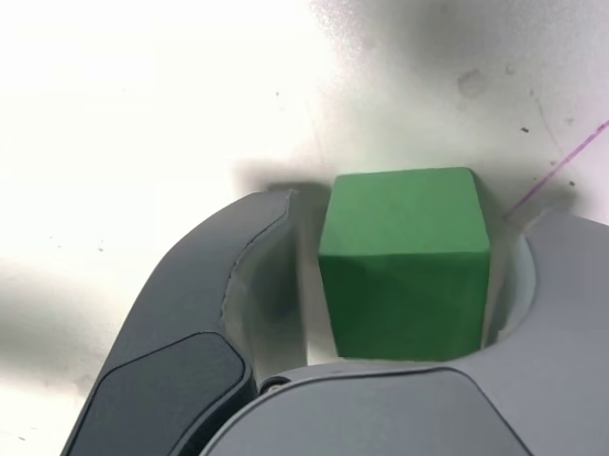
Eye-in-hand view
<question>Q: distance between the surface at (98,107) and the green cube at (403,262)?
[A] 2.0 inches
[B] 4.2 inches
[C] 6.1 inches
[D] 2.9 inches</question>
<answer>B</answer>
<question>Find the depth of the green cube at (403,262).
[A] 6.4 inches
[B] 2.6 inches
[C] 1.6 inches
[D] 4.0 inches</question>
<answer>D</answer>
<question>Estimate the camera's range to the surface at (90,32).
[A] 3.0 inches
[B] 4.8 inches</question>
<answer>B</answer>
